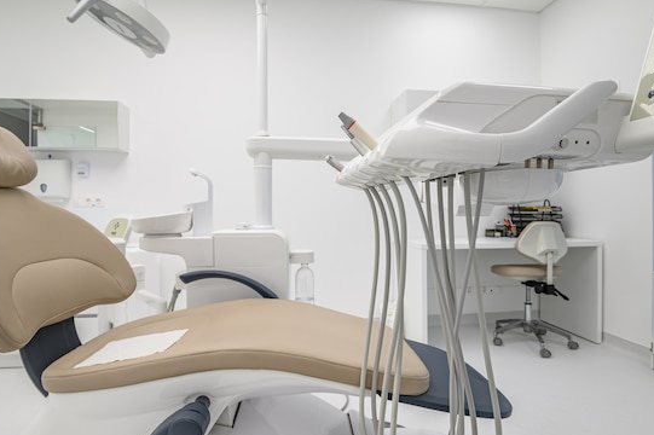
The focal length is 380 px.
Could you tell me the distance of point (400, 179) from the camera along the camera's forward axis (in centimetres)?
66

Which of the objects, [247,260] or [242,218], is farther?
[242,218]

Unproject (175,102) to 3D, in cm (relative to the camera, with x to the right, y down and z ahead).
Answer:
(-119, -90, 298)

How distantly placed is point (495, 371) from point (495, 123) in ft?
6.55

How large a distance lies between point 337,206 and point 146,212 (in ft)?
4.91

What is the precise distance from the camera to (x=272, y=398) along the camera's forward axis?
108cm

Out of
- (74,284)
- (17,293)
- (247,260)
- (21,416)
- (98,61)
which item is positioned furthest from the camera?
(98,61)

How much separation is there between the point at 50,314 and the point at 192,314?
384 millimetres

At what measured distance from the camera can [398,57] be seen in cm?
323

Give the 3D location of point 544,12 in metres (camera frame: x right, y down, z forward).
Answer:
(1.89, -1.78, 3.35)

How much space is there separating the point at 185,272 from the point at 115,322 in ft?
3.79

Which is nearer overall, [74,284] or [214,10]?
[74,284]

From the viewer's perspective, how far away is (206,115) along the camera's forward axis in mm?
3004

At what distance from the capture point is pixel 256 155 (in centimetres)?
153

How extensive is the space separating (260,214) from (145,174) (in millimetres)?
1832

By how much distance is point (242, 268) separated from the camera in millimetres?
1410

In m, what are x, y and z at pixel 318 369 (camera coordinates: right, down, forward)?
(-0.02, 0.31, 0.78)

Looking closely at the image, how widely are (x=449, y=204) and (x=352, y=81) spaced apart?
8.99ft

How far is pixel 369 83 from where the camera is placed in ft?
10.4

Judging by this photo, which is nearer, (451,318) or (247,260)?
(451,318)

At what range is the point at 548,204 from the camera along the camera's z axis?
125 inches

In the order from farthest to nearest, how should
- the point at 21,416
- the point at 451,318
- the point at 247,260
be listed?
the point at 21,416, the point at 247,260, the point at 451,318

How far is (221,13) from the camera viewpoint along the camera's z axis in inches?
118
